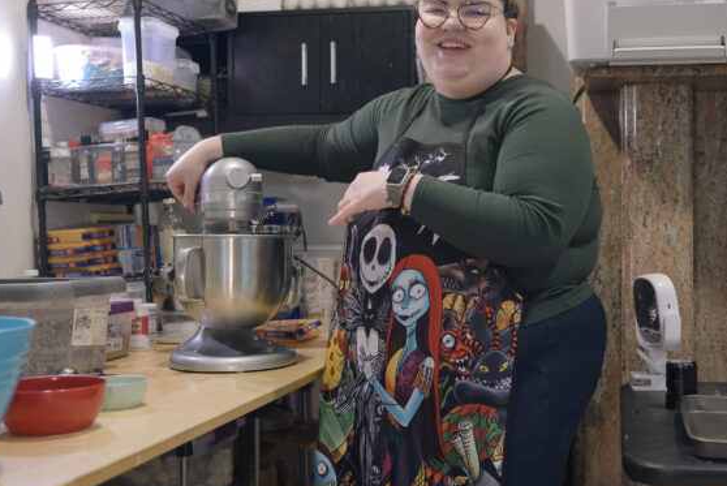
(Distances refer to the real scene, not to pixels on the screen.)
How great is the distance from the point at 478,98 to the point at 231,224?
24.7 inches

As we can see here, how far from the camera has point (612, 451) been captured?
193 cm

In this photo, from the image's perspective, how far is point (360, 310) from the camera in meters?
1.43

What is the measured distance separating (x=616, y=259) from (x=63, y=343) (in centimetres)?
137

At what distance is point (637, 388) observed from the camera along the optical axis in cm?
169

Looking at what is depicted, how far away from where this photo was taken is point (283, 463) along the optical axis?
2424 millimetres

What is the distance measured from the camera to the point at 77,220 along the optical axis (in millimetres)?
2658

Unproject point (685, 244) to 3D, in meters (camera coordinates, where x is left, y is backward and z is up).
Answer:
(-0.84, -1.78, 0.00)

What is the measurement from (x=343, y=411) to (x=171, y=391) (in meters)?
0.35

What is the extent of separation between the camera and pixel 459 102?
56.3 inches

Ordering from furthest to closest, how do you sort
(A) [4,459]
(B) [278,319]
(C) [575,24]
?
1. (B) [278,319]
2. (C) [575,24]
3. (A) [4,459]

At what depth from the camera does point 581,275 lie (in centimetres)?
136

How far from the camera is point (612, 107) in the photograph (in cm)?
195

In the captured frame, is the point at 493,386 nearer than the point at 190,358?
Yes

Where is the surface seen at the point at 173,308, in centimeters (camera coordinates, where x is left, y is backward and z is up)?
(65, -267, -23)

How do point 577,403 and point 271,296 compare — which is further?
point 271,296

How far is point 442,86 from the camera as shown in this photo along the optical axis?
144cm

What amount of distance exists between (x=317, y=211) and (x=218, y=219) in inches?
52.0

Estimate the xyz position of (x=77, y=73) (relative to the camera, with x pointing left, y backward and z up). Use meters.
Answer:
(0.89, -2.41, 0.54)

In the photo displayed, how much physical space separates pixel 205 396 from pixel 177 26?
1.76 metres

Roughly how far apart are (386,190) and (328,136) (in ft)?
1.71

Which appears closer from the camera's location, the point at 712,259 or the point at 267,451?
the point at 712,259

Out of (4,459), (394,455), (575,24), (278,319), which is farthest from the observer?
(278,319)
